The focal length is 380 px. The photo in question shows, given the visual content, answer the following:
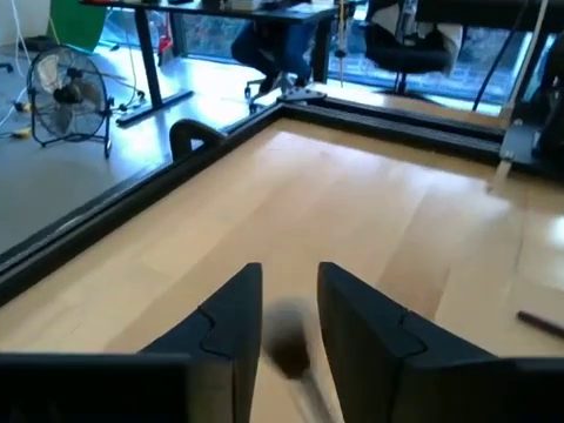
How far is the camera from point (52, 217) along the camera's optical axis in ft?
6.365

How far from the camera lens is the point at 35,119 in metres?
2.753

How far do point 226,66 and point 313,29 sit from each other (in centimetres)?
181.0

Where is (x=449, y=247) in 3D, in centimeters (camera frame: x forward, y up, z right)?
(35.5, -3.3, 15.2)

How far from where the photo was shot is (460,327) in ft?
0.922

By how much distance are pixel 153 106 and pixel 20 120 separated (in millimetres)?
1049

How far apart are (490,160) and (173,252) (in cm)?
40.3

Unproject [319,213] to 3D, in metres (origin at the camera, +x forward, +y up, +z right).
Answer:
(0.395, -0.002, 0.037)

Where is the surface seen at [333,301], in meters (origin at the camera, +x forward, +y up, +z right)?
(0.088, -0.021, 0.012)

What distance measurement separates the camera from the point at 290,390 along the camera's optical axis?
23.8 centimetres

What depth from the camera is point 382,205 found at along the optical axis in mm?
409

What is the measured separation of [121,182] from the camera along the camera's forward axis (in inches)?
87.98

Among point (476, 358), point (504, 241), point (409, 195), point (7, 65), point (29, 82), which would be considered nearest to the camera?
point (476, 358)

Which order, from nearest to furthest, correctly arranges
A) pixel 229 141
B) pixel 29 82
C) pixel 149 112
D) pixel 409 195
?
pixel 409 195 < pixel 229 141 < pixel 29 82 < pixel 149 112

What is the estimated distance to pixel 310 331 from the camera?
0.906 ft

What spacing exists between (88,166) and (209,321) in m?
2.680

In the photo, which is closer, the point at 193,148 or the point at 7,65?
the point at 193,148

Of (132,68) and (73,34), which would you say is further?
(132,68)

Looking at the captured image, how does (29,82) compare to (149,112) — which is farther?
(149,112)

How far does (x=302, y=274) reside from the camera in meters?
0.324

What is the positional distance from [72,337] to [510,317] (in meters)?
0.324

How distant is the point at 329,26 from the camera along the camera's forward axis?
239.1cm

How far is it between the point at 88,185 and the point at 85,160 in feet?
1.183
